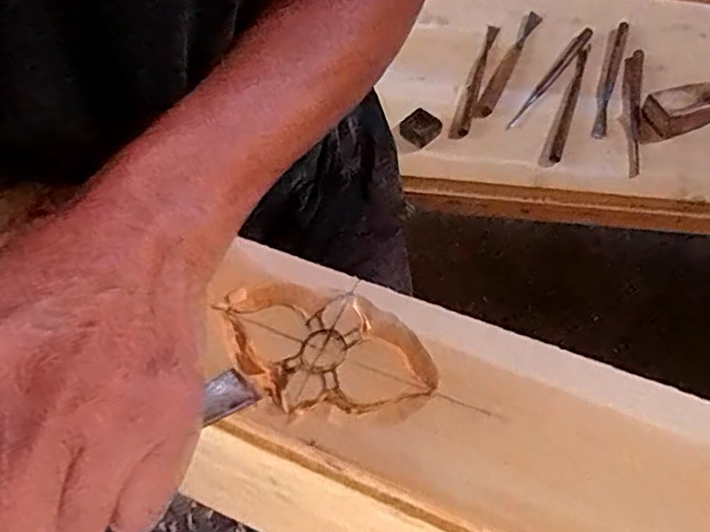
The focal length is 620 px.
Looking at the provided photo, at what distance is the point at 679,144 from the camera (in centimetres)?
90.9

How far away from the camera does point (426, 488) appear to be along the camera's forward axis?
0.230 metres

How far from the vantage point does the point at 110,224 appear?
251 mm

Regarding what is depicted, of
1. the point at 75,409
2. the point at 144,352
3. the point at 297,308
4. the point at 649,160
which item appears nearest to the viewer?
the point at 75,409

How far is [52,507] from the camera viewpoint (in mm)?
196

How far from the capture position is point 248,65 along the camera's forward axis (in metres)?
0.301

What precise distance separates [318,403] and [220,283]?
7.4 centimetres

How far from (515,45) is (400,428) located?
0.932 m

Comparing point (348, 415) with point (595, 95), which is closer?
point (348, 415)

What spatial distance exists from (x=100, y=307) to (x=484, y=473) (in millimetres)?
147

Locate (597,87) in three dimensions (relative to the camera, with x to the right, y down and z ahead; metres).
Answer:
(0.400, -0.293, 0.971)

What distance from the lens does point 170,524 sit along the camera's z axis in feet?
4.071

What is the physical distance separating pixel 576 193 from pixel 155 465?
0.763 meters

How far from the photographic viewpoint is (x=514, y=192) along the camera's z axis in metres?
0.872

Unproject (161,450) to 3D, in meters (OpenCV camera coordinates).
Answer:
(-0.064, 0.062, 0.224)

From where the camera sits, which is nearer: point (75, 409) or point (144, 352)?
point (75, 409)

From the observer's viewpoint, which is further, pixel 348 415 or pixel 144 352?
pixel 348 415

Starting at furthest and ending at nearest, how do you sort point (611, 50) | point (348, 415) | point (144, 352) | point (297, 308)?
point (611, 50), point (297, 308), point (348, 415), point (144, 352)

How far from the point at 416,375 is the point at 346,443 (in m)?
0.037

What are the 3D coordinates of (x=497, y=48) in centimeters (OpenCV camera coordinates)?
(24.4, -36.9, 101.8)

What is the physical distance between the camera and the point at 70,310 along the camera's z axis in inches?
8.63

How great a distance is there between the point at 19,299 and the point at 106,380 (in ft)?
0.121

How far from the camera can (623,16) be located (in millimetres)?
1059
